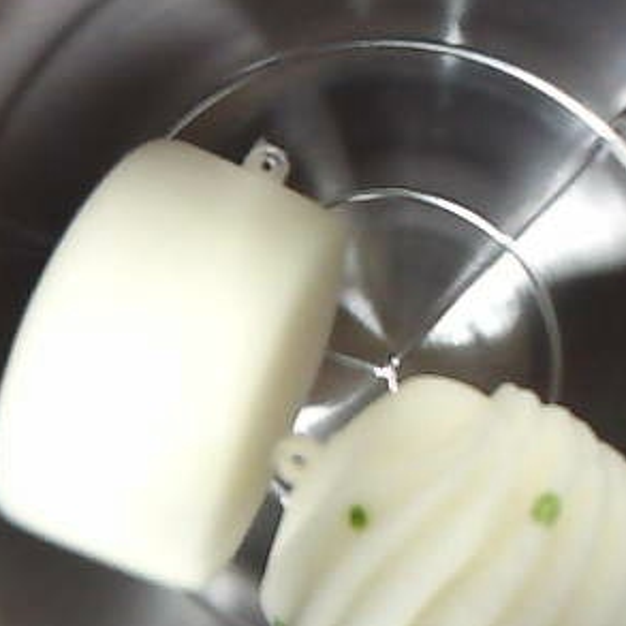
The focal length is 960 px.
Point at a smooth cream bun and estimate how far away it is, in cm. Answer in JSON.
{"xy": [165, 392], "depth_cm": 11.9}
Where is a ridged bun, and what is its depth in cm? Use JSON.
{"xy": [464, 607], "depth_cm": 9.4}
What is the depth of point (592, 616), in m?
0.101
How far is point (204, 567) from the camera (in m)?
0.126
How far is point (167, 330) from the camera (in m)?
0.119
